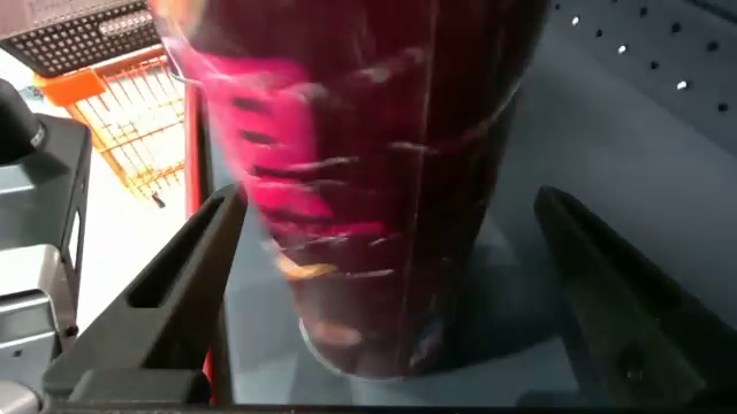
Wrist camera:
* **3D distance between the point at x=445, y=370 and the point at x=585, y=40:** 28.2 cm
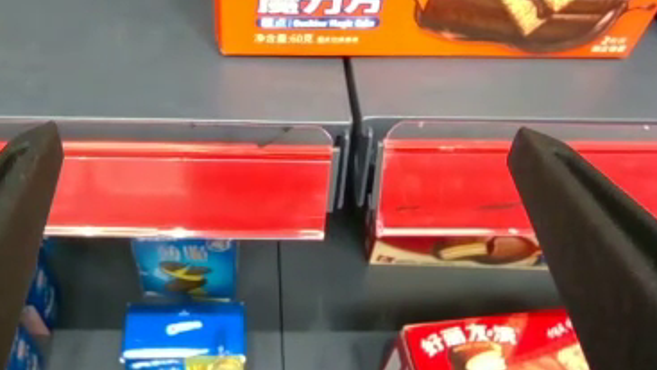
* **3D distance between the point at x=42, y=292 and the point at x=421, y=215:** 44.3 cm
